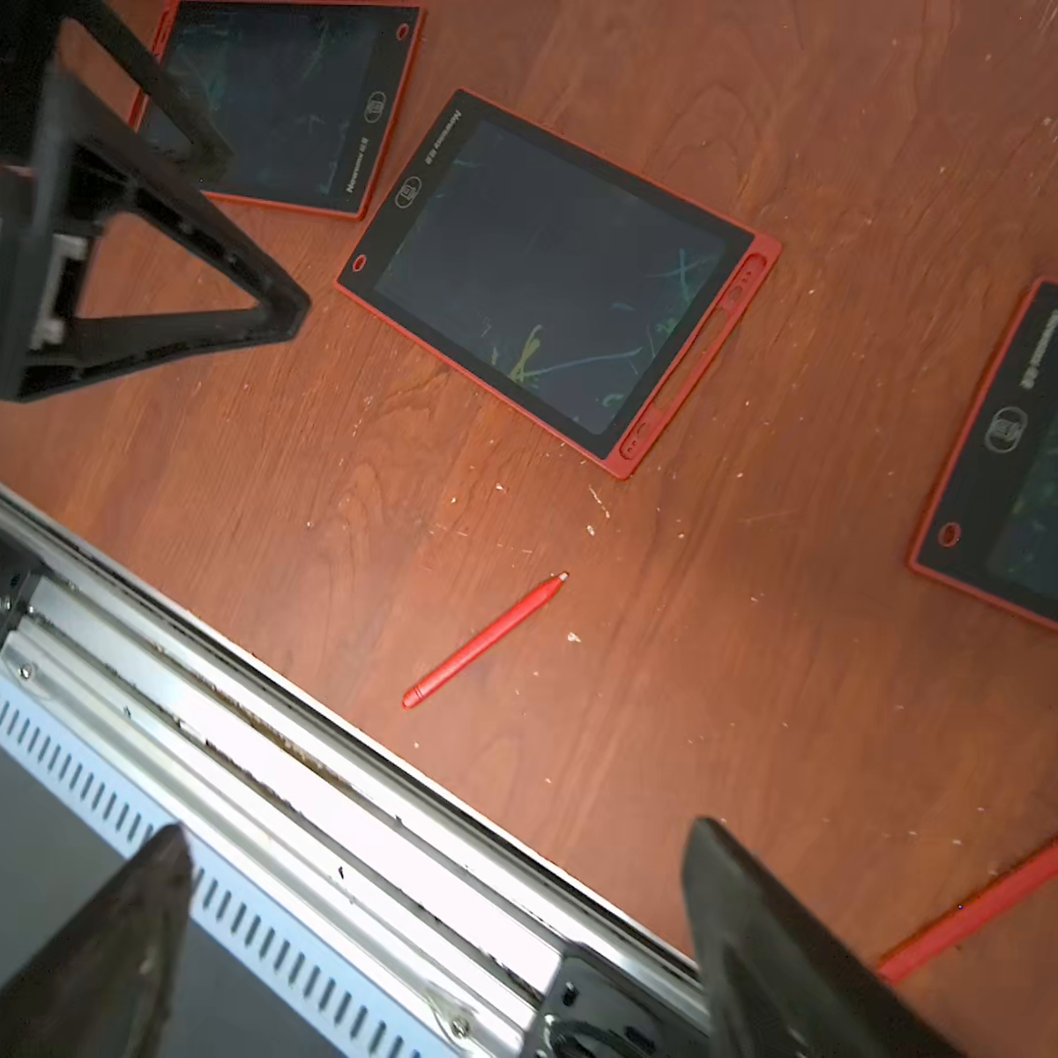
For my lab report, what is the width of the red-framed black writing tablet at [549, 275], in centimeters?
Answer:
roughly 14.2 centimeters
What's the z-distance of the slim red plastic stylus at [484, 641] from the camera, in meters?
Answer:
roughly 0.333 meters
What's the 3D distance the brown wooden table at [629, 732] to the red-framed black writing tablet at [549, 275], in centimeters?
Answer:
roughly 24.2 centimeters
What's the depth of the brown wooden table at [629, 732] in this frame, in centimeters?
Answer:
roughly 30.9 centimeters
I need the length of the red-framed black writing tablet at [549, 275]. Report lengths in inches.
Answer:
roughly 8.7 inches
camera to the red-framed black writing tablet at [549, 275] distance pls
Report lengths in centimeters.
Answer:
roughly 34.7 centimeters
